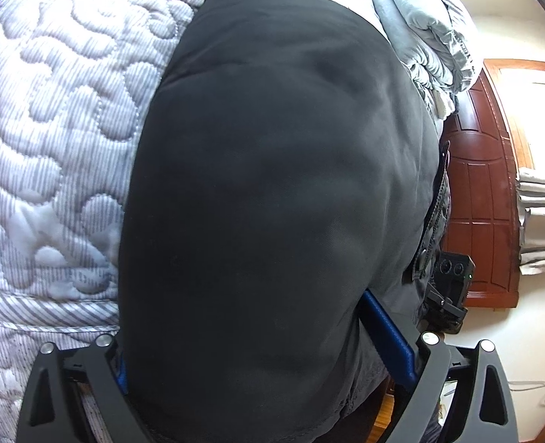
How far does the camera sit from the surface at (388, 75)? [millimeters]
97
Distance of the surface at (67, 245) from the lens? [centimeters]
6.2
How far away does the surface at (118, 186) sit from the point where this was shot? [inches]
3.0
